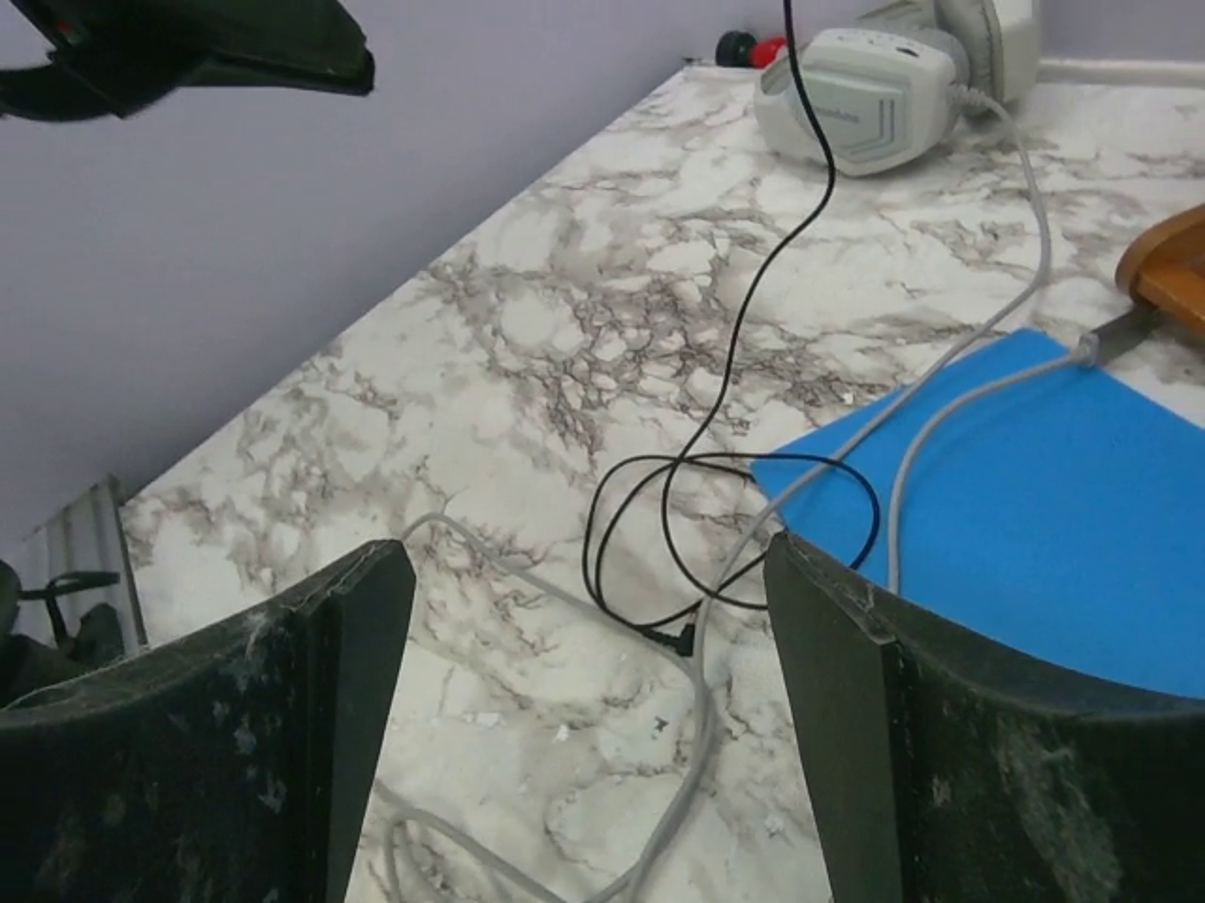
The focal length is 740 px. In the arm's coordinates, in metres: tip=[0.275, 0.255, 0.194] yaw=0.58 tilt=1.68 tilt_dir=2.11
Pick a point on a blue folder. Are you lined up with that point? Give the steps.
Blue folder: at (1051, 535)
Going straight down, the gripper lands at: (773, 849)
Offset right in the image ≈ 0.130 m
Offset up in the image ≈ 0.091 m
Image right, in the arm's axes = (cos(yaw), sin(yaw)) = (cos(0.58), sin(0.58)) = (0.836, 0.548)
Image up, in the arm's axes = (-sin(yaw), cos(yaw)) = (-0.548, 0.836)
Move = offset right × image right + offset up × image up = 0.130 × (0.836, 0.548) + 0.091 × (-0.548, 0.836) = (0.059, 0.147) m
New position = tip + move = (0.275, 0.255) + (0.059, 0.147) = (0.334, 0.402) m
Distance to move = √(0.059² + 0.147²) = 0.158 m
Lined up (within 0.02 m)? 0.158 ≥ 0.02, so no
